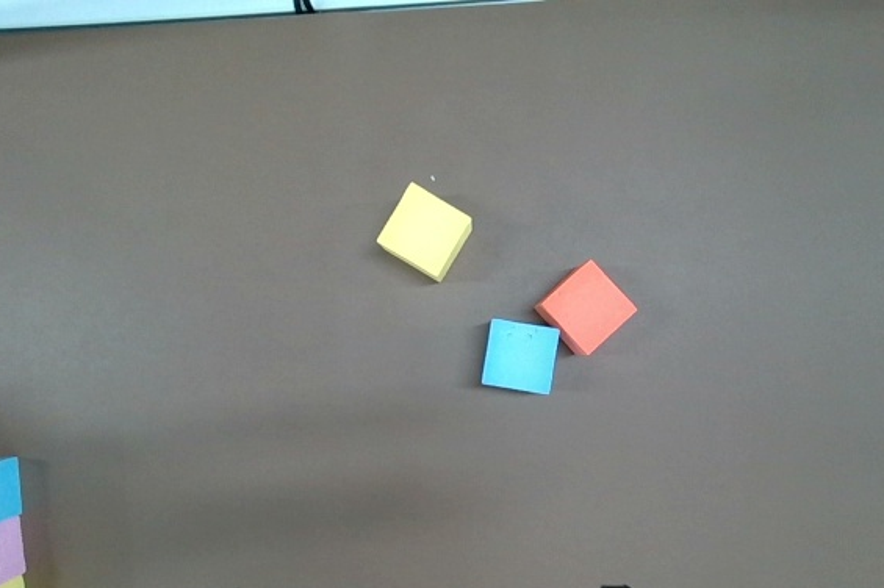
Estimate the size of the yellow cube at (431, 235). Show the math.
Actual size: about 6.5 cm
Edges: (393, 213), (458, 251)
Size in pixels = sqrt((458 - 393)^2 + (251 - 213)^2) = 75 px
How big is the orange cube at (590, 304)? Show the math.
Actual size: about 6.2 cm
Edges: (560, 333), (612, 283)
Size in pixels = sqrt((612 - 560)^2 + (333 - 283)^2) = 72 px
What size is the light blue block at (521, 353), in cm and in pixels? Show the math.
Actual size: about 5.9 cm
Edges: (515, 390), (526, 323)
Size in pixels = sqrt((526 - 515)^2 + (390 - 323)^2) = 68 px
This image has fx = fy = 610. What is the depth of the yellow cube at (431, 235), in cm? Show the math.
Depth = focal length * actual size / size in pixels = 610 * 6.5 / 75 = 52.9 cm
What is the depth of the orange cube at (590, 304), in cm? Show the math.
Depth = focal length * actual size / size in pixels = 610 * 6.2 / 72 = 52.5 cm
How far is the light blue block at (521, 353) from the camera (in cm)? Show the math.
Depth = focal length * actual size / size in pixels = 610 * 5.9 / 68 = 52.9 cm
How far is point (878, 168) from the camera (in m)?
0.572
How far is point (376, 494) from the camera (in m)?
0.601
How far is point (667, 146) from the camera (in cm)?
57.5
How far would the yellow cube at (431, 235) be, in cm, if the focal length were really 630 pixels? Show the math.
Depth = focal length * actual size / size in pixels = 630 * 6.5 / 75 = 54.6 cm
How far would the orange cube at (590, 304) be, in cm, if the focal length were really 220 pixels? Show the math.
Depth = focal length * actual size / size in pixels = 220 * 6.2 / 72 = 18.9 cm
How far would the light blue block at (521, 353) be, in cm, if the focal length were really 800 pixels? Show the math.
Depth = focal length * actual size / size in pixels = 800 * 5.9 / 68 = 69.4 cm
